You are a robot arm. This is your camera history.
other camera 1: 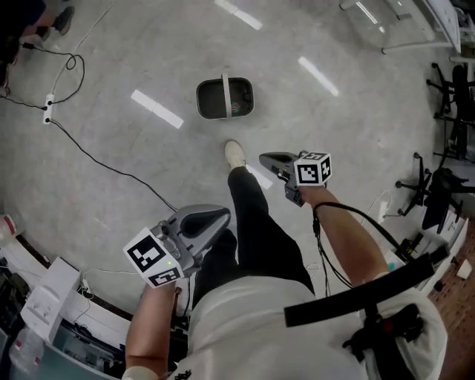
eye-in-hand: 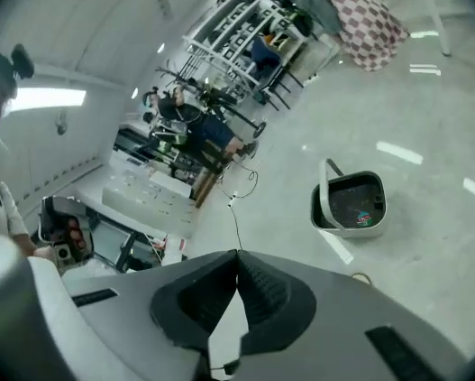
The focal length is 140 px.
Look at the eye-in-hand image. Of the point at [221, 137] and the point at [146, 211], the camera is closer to the point at [221, 137].
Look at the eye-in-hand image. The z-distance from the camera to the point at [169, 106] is 3.5 feet.
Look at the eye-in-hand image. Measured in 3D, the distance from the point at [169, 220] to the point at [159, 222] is 0.6 feet.
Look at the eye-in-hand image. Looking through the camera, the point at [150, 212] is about 5.8 feet away.
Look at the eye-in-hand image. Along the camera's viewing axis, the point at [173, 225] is 6.3 feet out.
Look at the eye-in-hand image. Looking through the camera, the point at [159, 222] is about 6.1 feet away.
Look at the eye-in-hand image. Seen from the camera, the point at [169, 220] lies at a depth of 6.1 feet.
